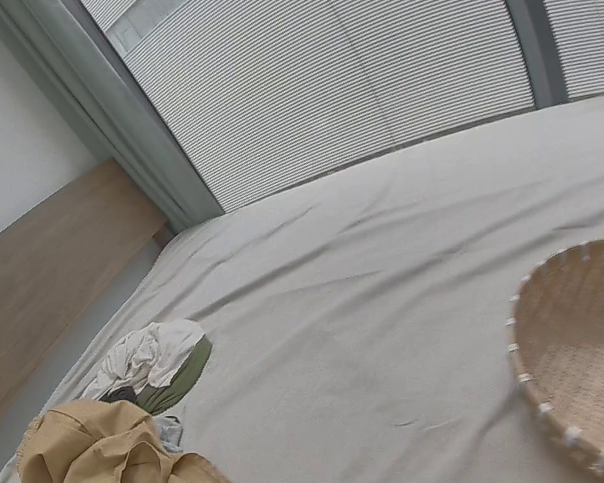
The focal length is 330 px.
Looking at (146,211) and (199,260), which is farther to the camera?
(146,211)

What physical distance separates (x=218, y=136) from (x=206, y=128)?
0.063 metres

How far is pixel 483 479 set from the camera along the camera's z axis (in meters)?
0.242

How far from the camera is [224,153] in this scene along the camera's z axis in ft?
4.620

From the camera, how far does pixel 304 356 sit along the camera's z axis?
1.619 feet

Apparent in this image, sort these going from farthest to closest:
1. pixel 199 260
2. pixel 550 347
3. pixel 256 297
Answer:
pixel 199 260
pixel 256 297
pixel 550 347

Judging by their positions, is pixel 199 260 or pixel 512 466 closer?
pixel 512 466

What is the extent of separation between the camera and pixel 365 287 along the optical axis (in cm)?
57.0

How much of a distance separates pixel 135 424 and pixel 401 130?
4.076 ft

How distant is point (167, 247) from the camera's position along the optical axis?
1393 millimetres

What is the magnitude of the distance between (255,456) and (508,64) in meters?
1.386

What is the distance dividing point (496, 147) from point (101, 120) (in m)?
1.388

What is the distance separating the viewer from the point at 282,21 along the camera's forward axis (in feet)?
3.739

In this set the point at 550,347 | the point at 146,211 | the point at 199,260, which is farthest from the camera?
the point at 146,211

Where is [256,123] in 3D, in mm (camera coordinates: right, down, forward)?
(-171, -471, 1332)

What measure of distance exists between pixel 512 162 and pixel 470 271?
16.00 inches

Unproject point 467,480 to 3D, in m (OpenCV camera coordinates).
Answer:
(0.166, 0.210, 0.247)

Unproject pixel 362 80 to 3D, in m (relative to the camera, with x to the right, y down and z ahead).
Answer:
(0.222, -0.578, 1.193)

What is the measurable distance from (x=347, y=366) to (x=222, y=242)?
0.766 meters

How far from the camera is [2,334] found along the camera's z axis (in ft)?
2.356

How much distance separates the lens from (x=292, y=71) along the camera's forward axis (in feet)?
4.003

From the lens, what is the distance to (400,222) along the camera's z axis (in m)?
0.709

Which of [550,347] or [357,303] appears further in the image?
[357,303]
